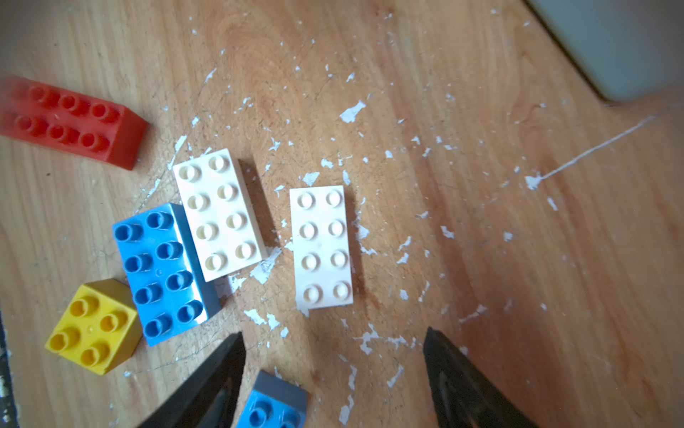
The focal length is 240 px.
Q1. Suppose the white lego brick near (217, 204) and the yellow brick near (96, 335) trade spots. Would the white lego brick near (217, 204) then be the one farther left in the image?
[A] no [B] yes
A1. [B] yes

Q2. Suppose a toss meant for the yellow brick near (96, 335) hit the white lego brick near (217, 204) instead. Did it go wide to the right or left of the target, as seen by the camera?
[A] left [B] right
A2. [B] right

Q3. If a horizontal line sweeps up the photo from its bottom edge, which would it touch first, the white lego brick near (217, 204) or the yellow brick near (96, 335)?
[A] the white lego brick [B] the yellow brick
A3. [B] the yellow brick

